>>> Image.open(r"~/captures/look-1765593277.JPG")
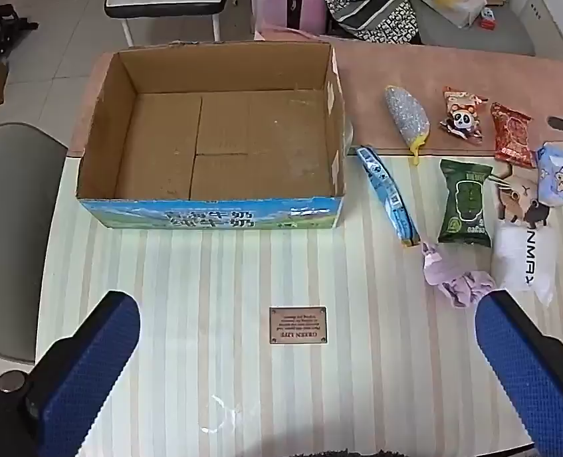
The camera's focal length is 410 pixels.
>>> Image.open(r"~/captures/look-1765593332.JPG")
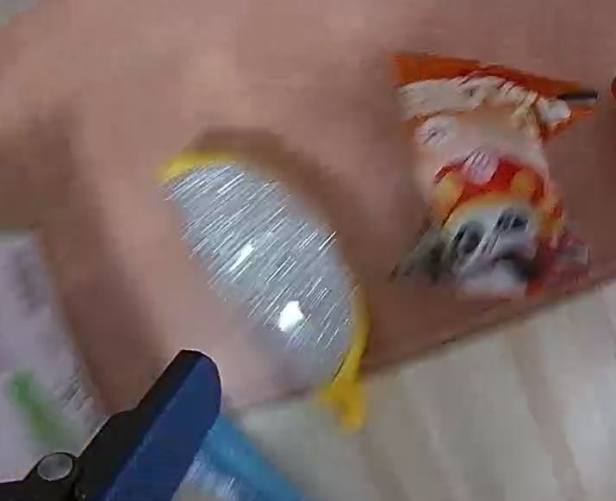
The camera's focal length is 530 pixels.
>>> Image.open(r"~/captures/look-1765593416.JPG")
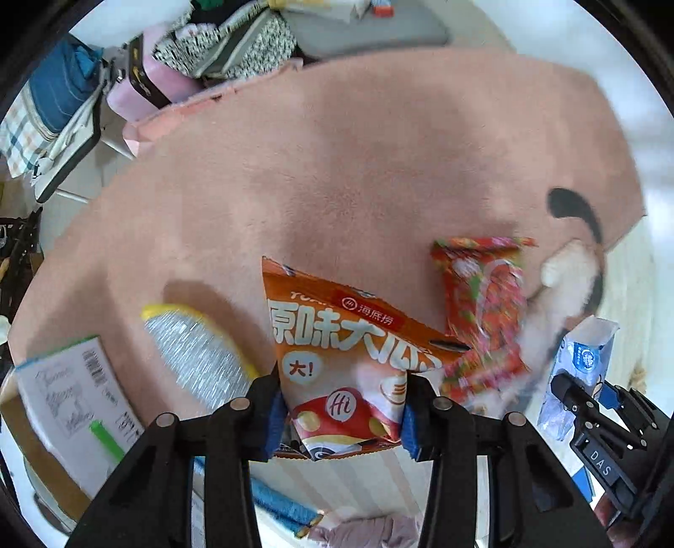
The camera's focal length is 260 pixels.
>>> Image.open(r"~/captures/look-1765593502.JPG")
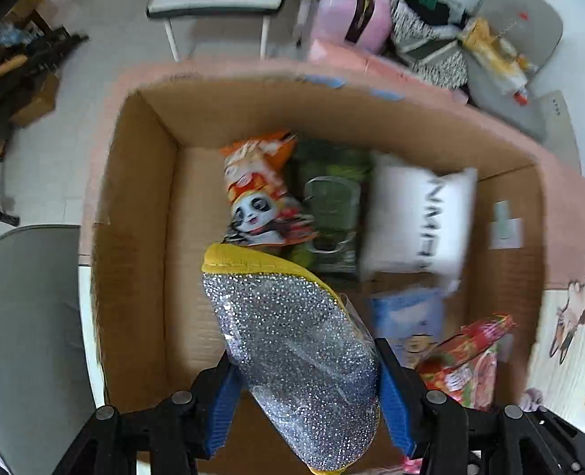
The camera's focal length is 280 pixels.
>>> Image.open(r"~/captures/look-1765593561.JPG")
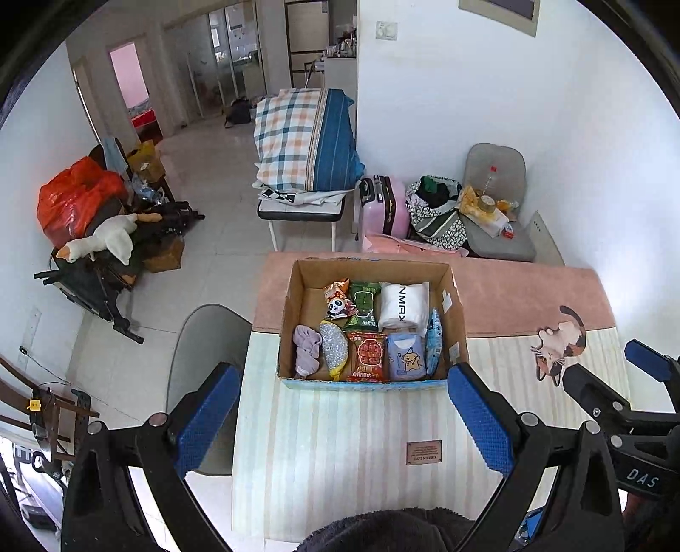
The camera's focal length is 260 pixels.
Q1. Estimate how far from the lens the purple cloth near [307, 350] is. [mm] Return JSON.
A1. {"answer_mm": 489}

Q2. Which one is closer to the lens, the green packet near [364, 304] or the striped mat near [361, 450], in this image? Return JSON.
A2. {"answer": "striped mat"}

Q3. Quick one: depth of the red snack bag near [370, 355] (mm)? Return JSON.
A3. {"answer_mm": 497}

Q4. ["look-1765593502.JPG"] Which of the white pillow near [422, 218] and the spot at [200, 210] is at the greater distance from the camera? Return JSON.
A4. {"answer": "spot at [200, 210]"}

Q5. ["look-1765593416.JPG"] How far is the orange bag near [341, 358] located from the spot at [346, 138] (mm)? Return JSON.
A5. {"answer_mm": 139}

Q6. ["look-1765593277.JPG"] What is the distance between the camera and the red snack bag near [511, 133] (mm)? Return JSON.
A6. {"answer_mm": 589}

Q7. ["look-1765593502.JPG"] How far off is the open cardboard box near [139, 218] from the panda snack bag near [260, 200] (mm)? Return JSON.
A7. {"answer_mm": 91}

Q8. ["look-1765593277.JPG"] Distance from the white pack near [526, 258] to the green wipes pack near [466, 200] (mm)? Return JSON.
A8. {"answer_mm": 122}

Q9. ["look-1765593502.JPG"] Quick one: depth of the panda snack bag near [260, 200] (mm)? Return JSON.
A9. {"answer_mm": 199}

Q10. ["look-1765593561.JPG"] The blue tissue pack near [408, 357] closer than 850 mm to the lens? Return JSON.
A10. {"answer": true}

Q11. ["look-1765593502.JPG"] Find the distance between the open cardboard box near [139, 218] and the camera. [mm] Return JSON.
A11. {"answer_mm": 180}

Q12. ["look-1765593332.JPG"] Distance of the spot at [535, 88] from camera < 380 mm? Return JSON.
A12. {"answer": true}

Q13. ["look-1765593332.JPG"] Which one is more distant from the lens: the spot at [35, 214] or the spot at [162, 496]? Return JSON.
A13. {"answer": "spot at [35, 214]"}

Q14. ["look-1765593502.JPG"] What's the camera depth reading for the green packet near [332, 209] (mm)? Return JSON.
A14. {"answer_mm": 207}

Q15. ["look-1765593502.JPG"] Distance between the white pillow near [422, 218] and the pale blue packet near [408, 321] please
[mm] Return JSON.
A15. {"answer_mm": 93}

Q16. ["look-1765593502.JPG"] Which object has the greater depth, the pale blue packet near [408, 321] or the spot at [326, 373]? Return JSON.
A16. {"answer": "pale blue packet near [408, 321]"}

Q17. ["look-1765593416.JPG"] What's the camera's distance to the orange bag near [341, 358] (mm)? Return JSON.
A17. {"answer_mm": 84}

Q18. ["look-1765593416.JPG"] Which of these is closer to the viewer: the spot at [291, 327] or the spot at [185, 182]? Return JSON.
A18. {"answer": "spot at [291, 327]"}

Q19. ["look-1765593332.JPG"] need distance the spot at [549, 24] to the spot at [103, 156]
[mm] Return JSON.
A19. {"answer_mm": 212}

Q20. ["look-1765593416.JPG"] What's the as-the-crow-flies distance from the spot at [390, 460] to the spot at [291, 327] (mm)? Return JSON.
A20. {"answer_mm": 178}

